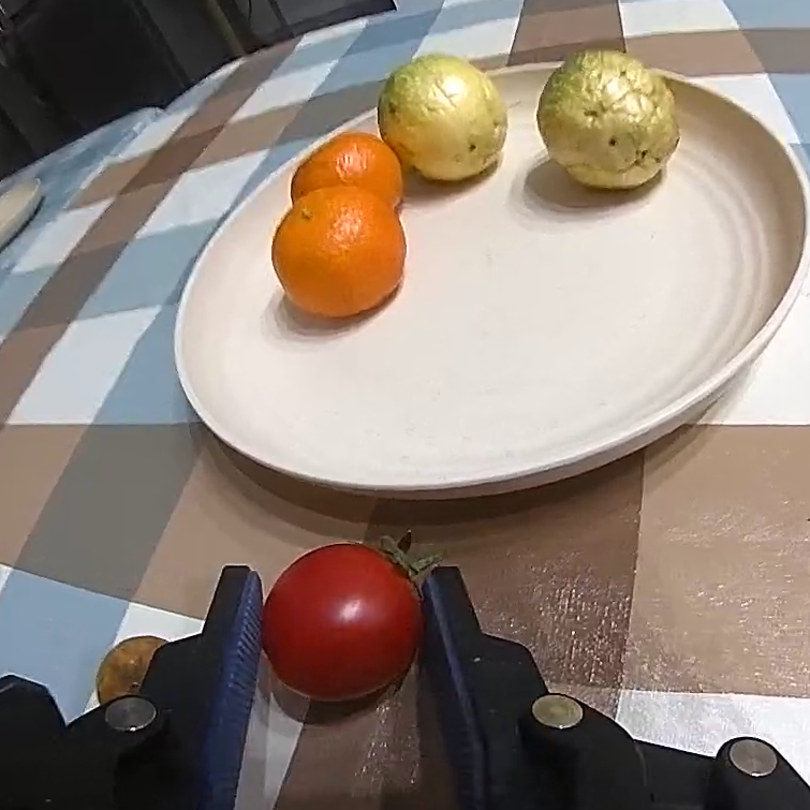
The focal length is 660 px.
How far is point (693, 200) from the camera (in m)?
0.178
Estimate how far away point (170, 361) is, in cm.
24.8
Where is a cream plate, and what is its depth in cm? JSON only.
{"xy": [561, 323], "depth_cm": 17.3}
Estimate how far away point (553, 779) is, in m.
0.070
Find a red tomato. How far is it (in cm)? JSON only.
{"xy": [340, 623], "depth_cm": 11.5}
